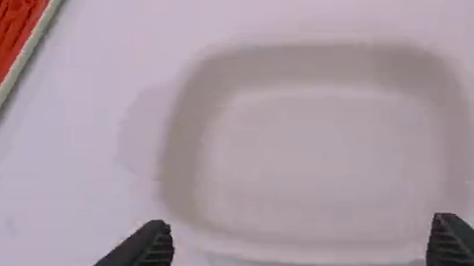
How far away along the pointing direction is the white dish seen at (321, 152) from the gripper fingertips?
17.6 cm.
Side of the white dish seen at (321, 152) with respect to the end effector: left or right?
Right.
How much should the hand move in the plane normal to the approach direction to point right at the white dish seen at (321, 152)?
Right 1.3 cm, down 10.3 cm.
